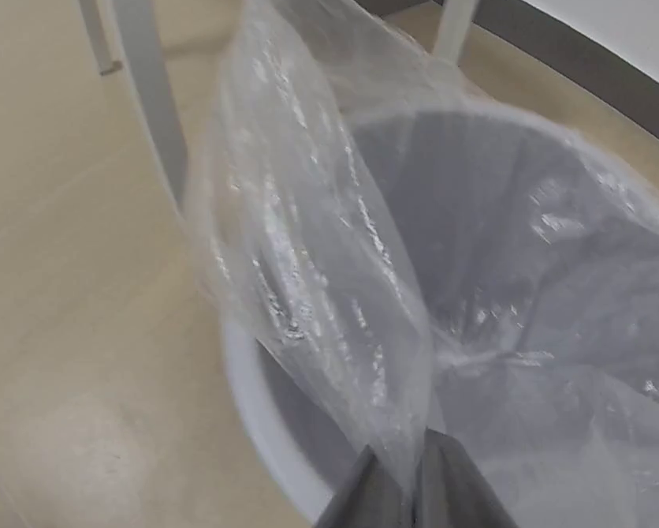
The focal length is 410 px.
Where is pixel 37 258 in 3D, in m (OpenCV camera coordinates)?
(-0.321, 0.000, 0.408)

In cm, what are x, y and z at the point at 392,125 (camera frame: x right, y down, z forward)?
(2.9, -6.5, 18.6)

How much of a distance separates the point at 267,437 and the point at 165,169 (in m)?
0.266

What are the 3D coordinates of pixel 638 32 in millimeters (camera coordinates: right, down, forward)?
(519, -395, 503)

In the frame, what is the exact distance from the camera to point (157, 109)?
273 mm

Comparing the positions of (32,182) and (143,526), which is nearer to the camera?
(143,526)

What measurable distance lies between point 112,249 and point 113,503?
24.5cm

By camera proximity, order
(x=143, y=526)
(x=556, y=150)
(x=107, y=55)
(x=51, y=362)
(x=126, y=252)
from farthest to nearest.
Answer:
(x=107, y=55) > (x=126, y=252) > (x=51, y=362) > (x=143, y=526) > (x=556, y=150)

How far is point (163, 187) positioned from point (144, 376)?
21.7cm

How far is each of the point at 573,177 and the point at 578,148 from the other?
0.017m

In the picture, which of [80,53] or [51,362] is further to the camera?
[80,53]

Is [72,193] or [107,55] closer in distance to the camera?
[72,193]

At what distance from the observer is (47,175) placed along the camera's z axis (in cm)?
46.2

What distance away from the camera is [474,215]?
0.233 metres

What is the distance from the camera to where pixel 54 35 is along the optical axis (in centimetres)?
61.2

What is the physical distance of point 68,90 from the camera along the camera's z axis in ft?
1.771

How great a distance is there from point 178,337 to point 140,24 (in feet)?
0.874

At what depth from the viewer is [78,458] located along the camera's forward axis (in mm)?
320

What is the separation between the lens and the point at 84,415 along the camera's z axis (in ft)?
1.111

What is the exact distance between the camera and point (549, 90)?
0.628m

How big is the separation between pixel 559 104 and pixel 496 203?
0.541 metres

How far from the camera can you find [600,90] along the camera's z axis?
0.619 metres

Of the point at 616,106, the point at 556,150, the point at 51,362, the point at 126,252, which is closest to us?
the point at 556,150
